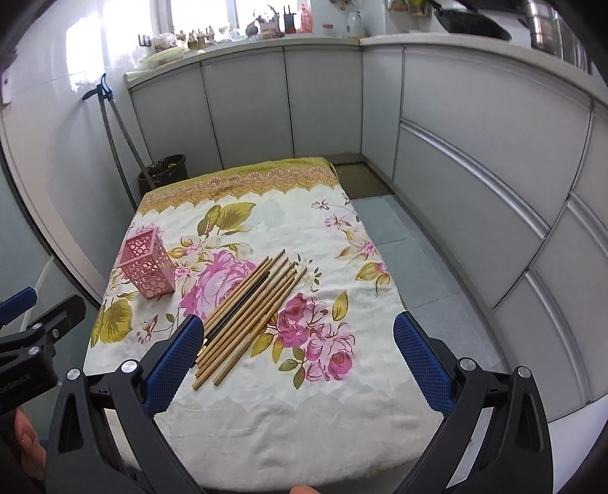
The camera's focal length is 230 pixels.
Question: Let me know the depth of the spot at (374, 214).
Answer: Approximately 1.010 metres.

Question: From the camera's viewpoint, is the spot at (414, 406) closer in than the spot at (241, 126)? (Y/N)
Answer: Y

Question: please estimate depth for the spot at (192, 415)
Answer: The camera is 0.233 metres from the spot at (192, 415).

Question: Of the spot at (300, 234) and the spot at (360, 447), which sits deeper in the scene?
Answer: The spot at (300, 234).

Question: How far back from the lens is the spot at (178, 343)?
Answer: About 0.085 metres.

